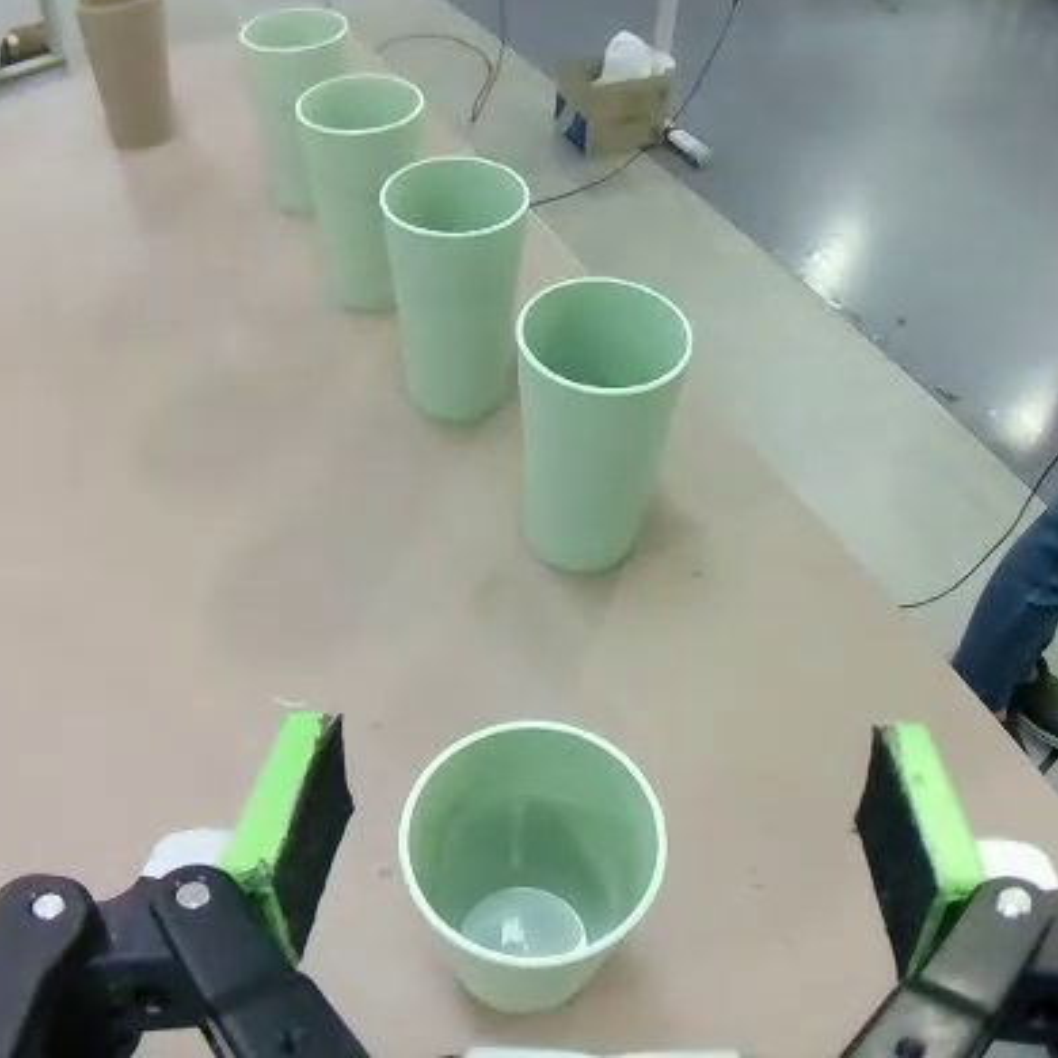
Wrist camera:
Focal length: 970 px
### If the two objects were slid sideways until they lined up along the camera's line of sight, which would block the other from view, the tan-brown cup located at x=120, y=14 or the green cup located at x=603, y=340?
the green cup

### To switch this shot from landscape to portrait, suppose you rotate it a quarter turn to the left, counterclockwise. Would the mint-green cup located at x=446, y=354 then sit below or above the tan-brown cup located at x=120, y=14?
above

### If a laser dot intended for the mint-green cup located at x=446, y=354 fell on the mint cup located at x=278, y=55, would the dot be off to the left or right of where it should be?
left

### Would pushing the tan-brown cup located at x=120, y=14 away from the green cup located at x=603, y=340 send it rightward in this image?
no

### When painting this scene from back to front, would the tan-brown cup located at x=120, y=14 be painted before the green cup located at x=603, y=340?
yes

